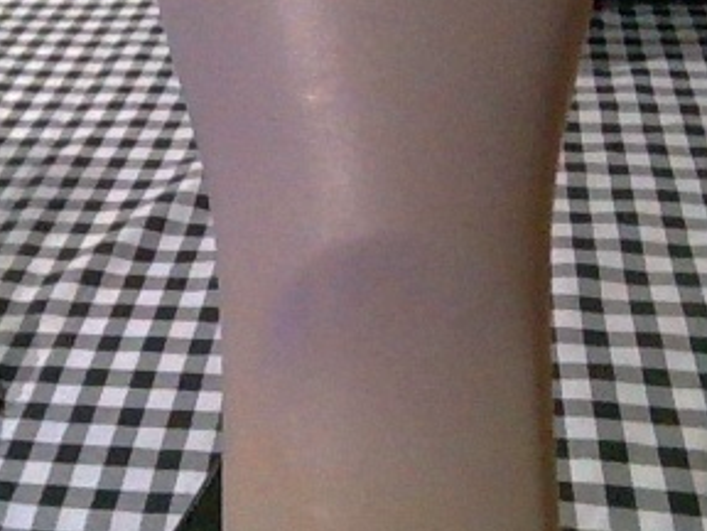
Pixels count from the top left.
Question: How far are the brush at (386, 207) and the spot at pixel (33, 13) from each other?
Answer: That's roughly 29.4 inches.

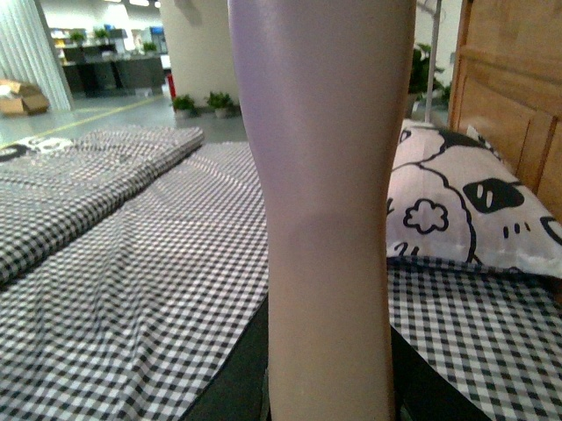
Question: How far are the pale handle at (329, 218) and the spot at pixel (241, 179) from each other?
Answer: That's roughly 45.8 inches.

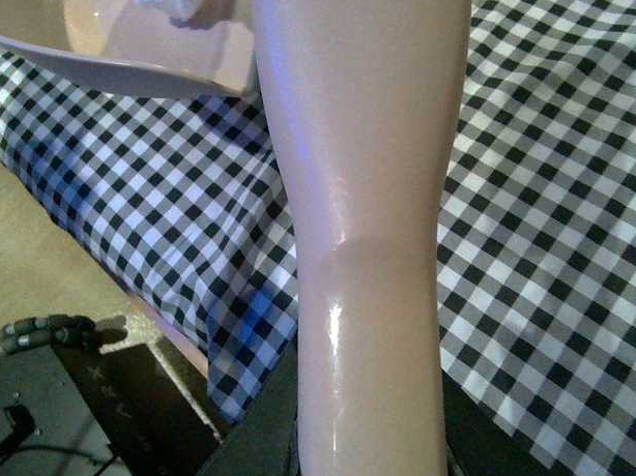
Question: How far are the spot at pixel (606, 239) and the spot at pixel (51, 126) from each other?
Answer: That's roughly 15.1 inches.

